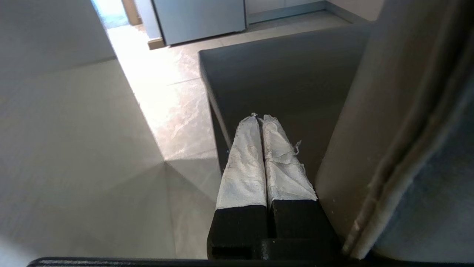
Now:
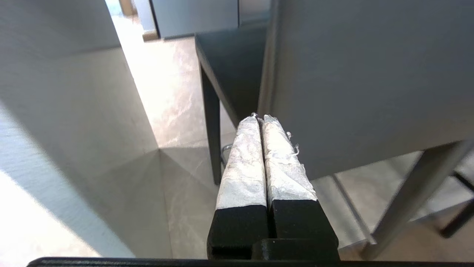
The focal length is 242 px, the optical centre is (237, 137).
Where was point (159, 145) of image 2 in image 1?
[165, 157]
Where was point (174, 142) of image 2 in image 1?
[180, 154]
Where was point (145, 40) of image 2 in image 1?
[151, 48]
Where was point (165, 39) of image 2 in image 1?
[171, 46]
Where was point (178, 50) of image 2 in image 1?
[184, 56]
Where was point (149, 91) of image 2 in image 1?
[155, 100]
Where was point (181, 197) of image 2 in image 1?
[189, 214]
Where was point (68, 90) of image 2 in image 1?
[20, 113]
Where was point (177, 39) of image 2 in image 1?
[183, 45]
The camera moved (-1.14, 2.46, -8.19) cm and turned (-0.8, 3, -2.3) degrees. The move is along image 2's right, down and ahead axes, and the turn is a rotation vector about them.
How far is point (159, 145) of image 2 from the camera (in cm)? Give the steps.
In image 1: (165, 157)
Lens distortion: small
With the camera's turn undone = (165, 157) rotated by (0.8, -3, 2.3) degrees = (150, 151)
Disparity in x = 150 − 159 = -9 px, too small to triangulate
Depth ≈ 113.3 cm
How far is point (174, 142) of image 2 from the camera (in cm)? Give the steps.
In image 1: (180, 154)
Lens distortion: small
With the camera's turn undone = (180, 154) rotated by (0.8, -3, 2.3) degrees = (166, 148)
Disparity in x = 166 − 174 = -8 px, too small to triangulate
Depth ≈ 114.5 cm
